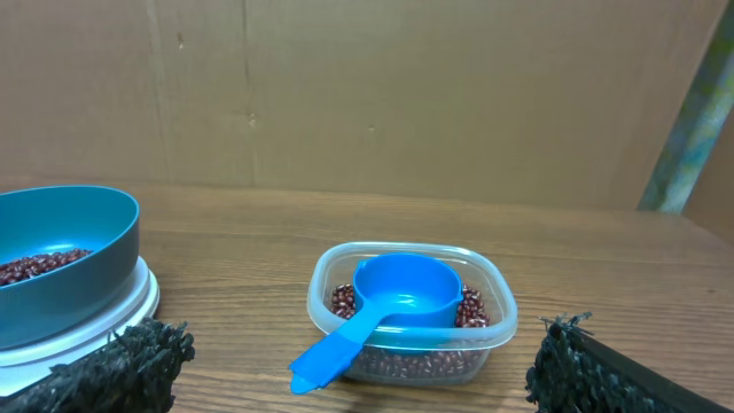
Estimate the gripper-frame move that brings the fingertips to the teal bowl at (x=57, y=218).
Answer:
30.0 cm left / 9.0 cm down / 24.7 cm forward.
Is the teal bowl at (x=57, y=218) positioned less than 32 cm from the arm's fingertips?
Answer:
no
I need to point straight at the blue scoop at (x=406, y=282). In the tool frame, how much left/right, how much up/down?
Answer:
3.8 cm right / 13.4 cm down.
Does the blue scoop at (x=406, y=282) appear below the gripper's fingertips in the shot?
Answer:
No.
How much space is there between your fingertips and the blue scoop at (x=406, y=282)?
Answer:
24.9 cm.
